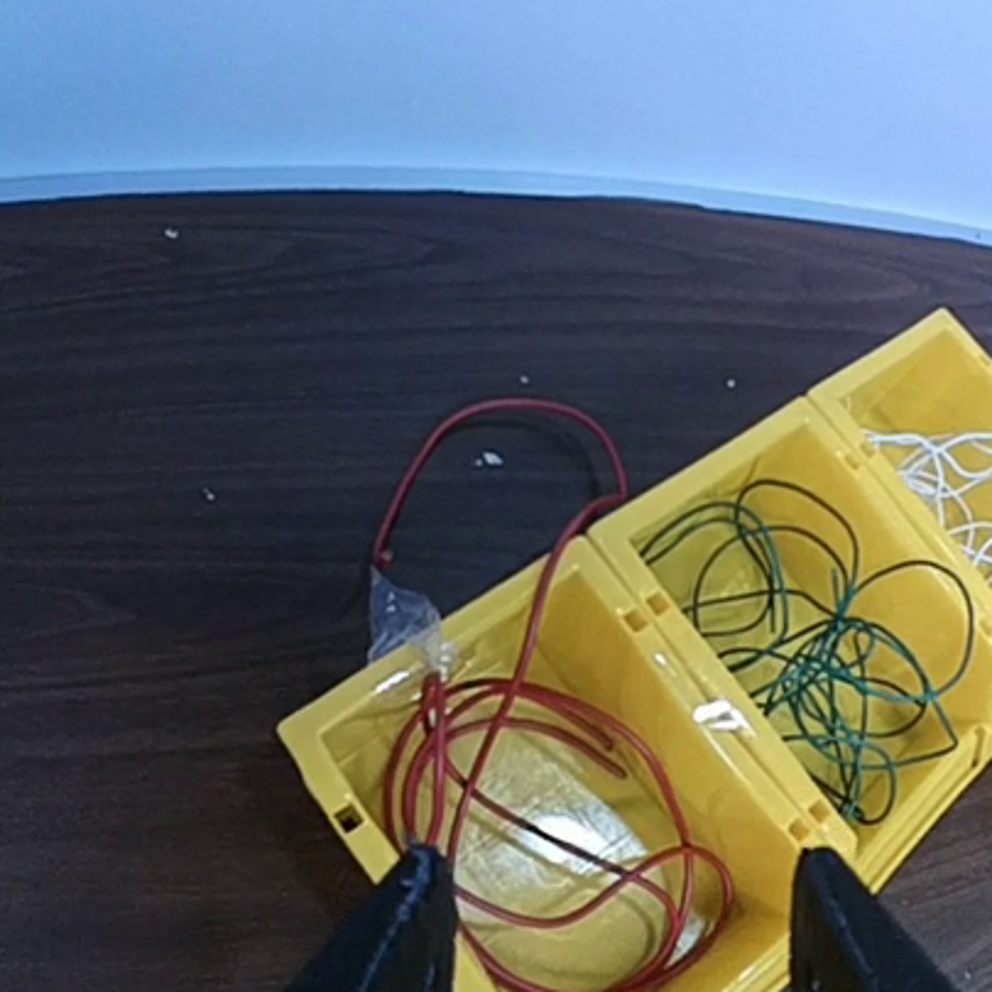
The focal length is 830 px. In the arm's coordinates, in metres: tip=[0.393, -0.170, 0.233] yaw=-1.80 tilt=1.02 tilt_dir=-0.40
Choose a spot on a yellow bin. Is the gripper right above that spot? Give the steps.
Yellow bin: at (606, 655)
Going straight down, the gripper lands at: (459, 914)
Error right in the image ≈ 0.040 m
Error up in the image ≈ 0.090 m
Image right, in the arm's axes = (cos(yaw), sin(yaw)) = (cos(-1.80), sin(-1.80)) = (-0.227, -0.974)
Image up, in the arm's axes = (-sin(yaw), cos(yaw)) = (0.974, -0.227)
Move = error right · image right + error up · image up = 0.040 · (-0.227, -0.974) + 0.090 · (0.974, -0.227) = (0.079, -0.059) m
New position = tip + move = (0.393, -0.170) + (0.079, -0.059) = (0.472, -0.229) m
Length of the move = √(0.079² + (-0.059)²) = 0.099 m
Lined up (within 0.02 m)? 0.099 ≥ 0.02, so no
